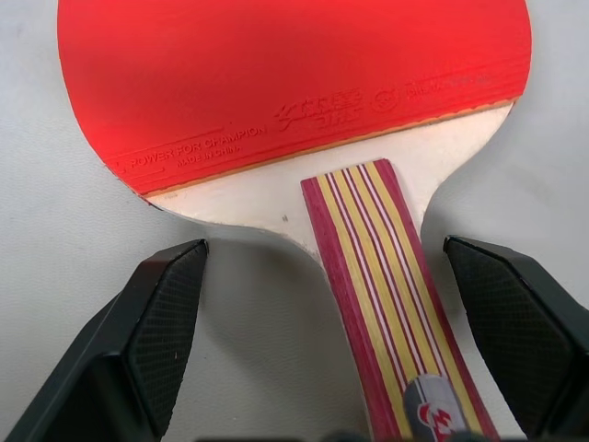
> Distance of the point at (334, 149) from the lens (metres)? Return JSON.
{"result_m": 0.100}
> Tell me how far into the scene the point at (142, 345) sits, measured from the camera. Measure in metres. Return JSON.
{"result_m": 0.061}
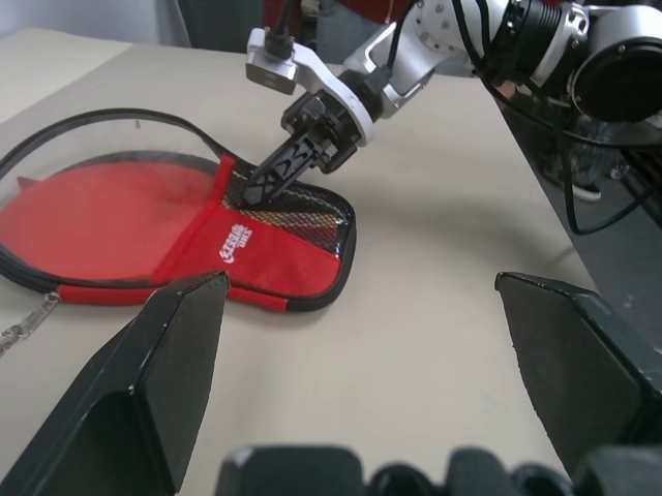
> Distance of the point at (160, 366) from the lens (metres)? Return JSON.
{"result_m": 0.064}
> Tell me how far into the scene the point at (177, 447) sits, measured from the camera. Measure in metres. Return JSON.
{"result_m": 0.068}
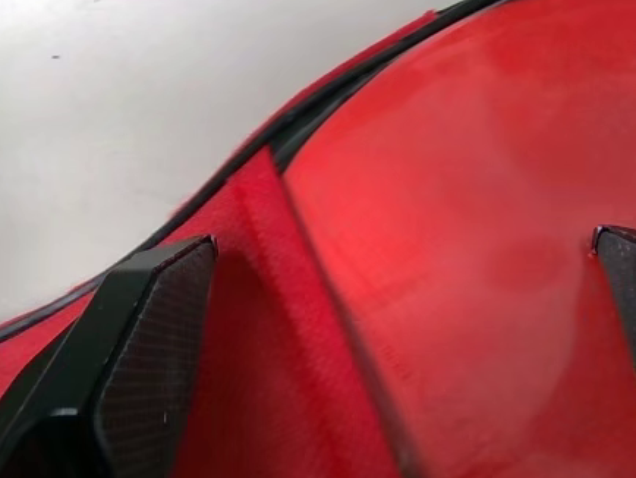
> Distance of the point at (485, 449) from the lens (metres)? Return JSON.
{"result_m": 0.089}
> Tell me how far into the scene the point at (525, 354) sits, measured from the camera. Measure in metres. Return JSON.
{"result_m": 0.095}
